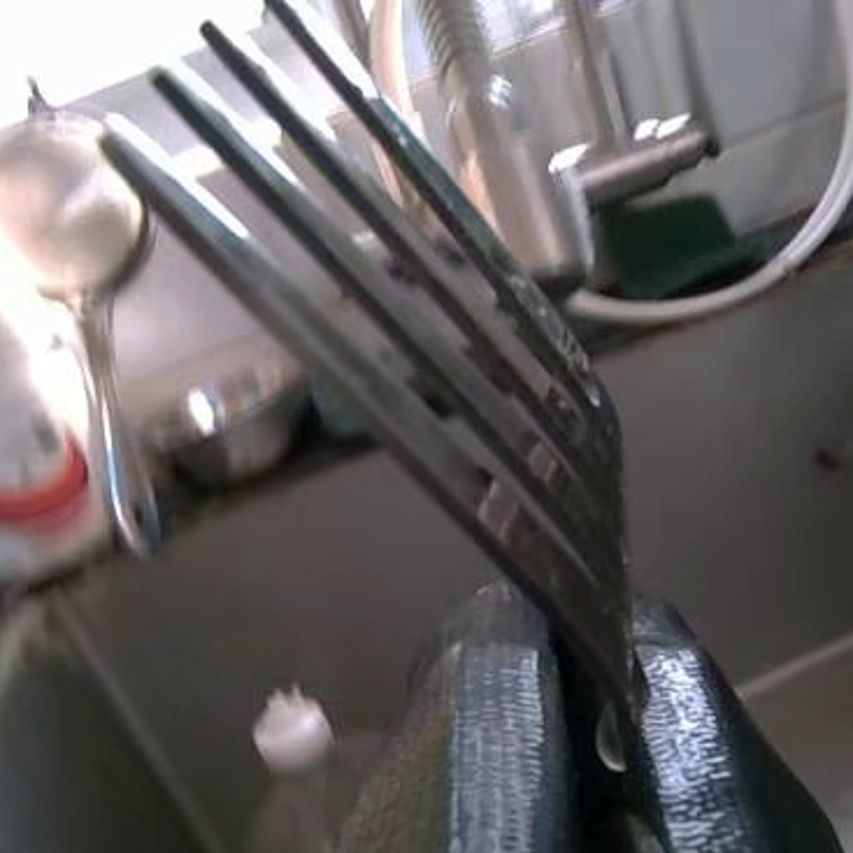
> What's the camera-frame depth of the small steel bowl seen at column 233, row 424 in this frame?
16.5 in
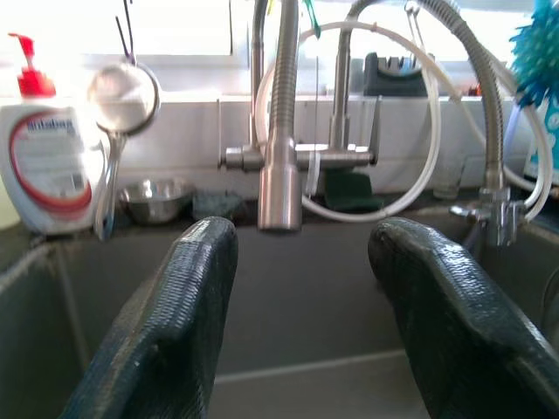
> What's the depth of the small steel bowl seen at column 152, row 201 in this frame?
15.1 in
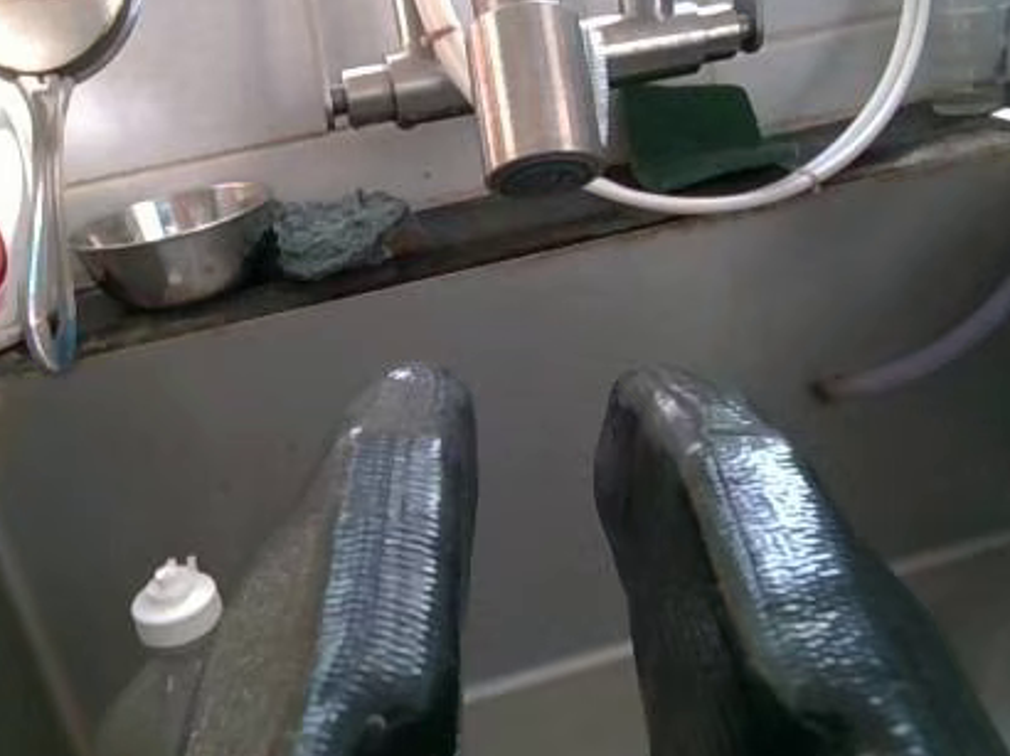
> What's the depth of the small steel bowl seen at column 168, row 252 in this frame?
15.3 in
